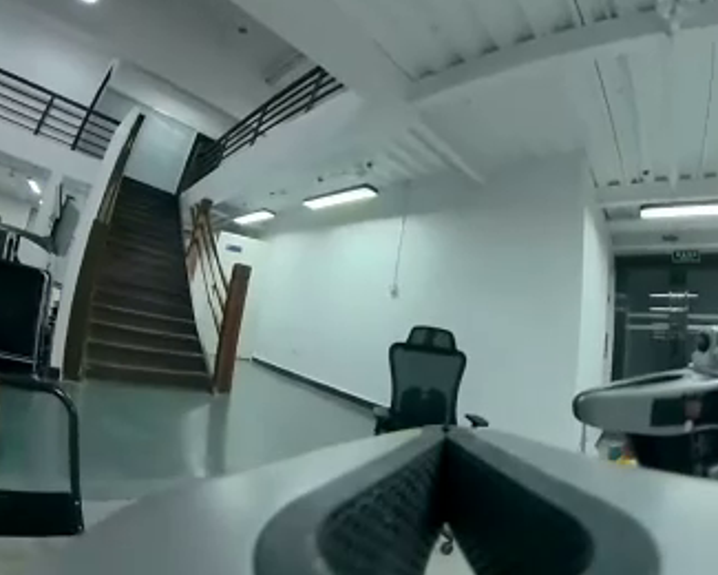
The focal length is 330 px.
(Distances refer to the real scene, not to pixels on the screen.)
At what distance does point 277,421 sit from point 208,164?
539.3 centimetres

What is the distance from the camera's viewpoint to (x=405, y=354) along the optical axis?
2143mm

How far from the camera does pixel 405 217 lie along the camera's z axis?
11.993ft

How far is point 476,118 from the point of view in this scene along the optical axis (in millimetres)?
2298

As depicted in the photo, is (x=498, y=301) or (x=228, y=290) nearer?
(x=498, y=301)

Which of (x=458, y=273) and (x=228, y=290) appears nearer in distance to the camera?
(x=458, y=273)

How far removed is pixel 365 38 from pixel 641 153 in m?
2.375

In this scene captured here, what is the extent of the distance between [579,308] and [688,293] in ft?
9.638

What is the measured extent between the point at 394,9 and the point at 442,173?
1.995 m

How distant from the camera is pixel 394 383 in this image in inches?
82.70

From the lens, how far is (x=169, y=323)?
3.684 m

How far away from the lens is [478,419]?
5.932 feet

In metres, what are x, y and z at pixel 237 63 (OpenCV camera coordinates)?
(-2.737, -4.529, 6.187)

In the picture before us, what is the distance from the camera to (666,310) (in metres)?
3.340

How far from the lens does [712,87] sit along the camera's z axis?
1.113 meters

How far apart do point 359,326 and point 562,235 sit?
2407 mm

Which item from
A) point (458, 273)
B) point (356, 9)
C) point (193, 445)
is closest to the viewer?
point (356, 9)

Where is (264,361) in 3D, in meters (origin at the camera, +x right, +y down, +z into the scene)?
(-1.496, 1.148, 5.305)

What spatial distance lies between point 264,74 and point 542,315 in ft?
23.562

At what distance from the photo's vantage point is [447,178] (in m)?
3.308

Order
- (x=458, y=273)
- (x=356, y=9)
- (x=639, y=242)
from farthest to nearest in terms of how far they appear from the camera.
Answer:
1. (x=639, y=242)
2. (x=458, y=273)
3. (x=356, y=9)

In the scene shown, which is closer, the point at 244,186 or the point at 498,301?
the point at 498,301

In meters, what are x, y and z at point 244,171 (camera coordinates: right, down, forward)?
(-1.506, -1.447, 4.193)
